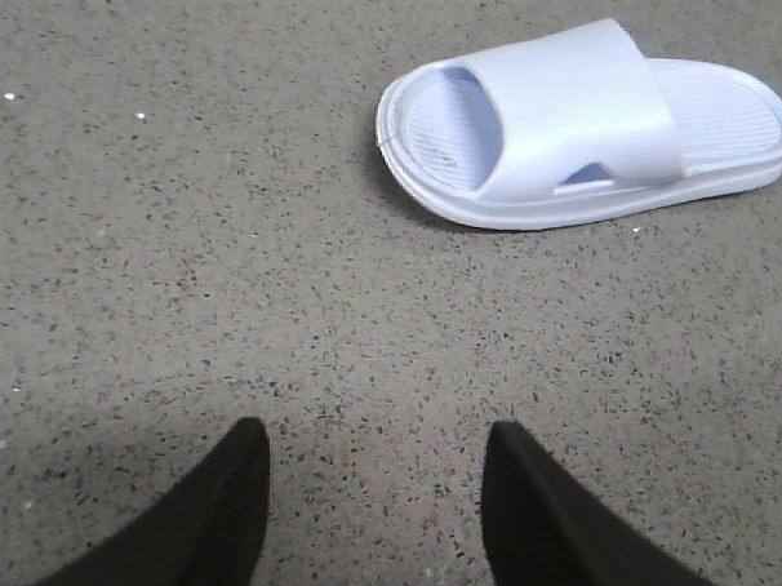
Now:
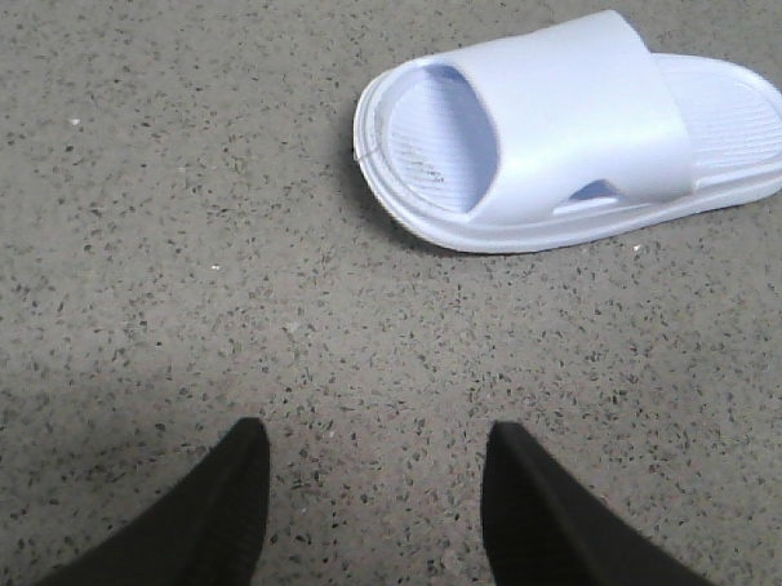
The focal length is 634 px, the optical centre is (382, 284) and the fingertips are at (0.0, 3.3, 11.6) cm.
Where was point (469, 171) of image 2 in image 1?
[478, 158]
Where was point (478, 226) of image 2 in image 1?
[485, 202]
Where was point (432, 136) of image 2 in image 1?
[446, 128]
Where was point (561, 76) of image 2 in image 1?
[561, 74]
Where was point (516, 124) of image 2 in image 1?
[520, 114]
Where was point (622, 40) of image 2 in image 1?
[618, 45]
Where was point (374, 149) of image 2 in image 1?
[393, 135]
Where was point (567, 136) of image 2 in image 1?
[565, 123]
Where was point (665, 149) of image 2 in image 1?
[655, 136]
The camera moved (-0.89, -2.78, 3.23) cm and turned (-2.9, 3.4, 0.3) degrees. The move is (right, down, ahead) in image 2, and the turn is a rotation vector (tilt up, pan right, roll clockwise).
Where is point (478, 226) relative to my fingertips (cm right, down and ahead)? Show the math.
In image 1: (485, 202)
Lens distortion: small
Corrected for the turn = (485, 202) rotated by (2.9, -3.4, -0.3) degrees = (447, 169)
Parallax in y = 169 − 226 = -57 px
Pixels from centre = 169 − 284 = -115 px
Depth = (focal length × move down − pixels from centre × move ahead) ÷ parallax = (634 × (-2.78) − (-115) × 3.23) ÷ (-57) = (-1762.52 − (-371.45)) ÷ (-57) = -1391.07 ÷ (-57) = 24.4 cm
Right of the camera = (x − centre x) × depth ÷ focal length = (478 − 382) × 24.4 ÷ 634 = 3.7 cm
Down from the camera = (y − centre y) × depth ÷ focal length = (226 − 284) × 24.4 ÷ 634 = -2.2 cm
Offset = (right, down, depth) − fingertips = (3.7, -2.2, 24.4) − (0.0, 3.3, 11.6) = (3.7, -5.5, 12.8) cm
If I closed now, would that point be between the fingertips? no
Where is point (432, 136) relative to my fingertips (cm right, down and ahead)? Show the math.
In image 1: (446, 128)
Lens distortion: small
Corrected for the turn = (446, 128) rotated by (2.9, -3.4, -0.3) degrees = (408, 94)
Parallax in y = 94 − 136 = -42 px
Pixels from centre = 94 − 284 = -190 px
Depth = (focal length × move down − pixels from centre × move ahead) ÷ parallax = (634 × (-2.78) − (-190) × 3.23) ÷ (-42) = (-1762.52 − (-613.7)) ÷ (-42) = -1148.82 ÷ (-42) = 27.4 cm
Right of the camera = (x − centre x) × depth ÷ focal length = (432 − 382) × 27.4 ÷ 634 = 2.2 cm
Down from the camera = (y − centre y) × depth ÷ focal length = (136 − 284) × 27.4 ÷ 634 = -6.4 cm
Offset = (right, down, depth) − fingertips = (2.2, -6.4, 27.4) − (0.0, 3.3, 11.6) = (2.2, -9.7, 15.8) cm
If I closed now, would that point be between the fingertips? no
